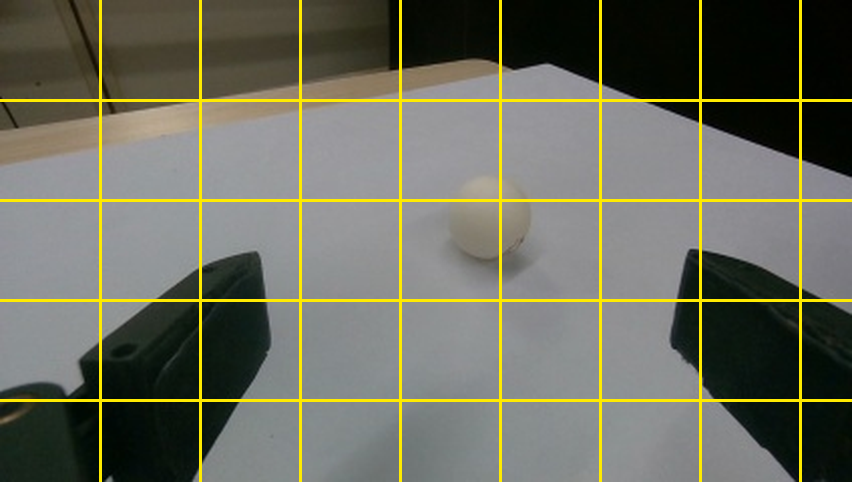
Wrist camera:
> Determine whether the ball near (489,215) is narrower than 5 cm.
Yes
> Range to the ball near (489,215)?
19.3 cm
